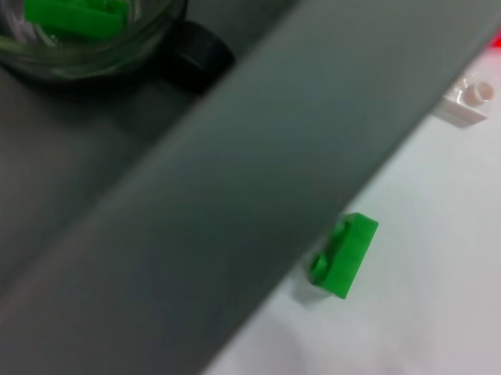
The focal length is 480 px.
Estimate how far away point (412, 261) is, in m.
0.194
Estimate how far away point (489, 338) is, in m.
0.194
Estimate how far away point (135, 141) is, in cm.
18.0
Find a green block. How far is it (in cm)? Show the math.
Location: (334, 267)
Edge pixels: (325, 289), (359, 213)
Size in pixels = sqrt((359 - 325)^2 + (289 - 213)^2) = 83 px
Real size: about 3.1 cm
Distance = focal length * real size / size in pixels = 480 * 3.1 / 83 = 17.9 cm
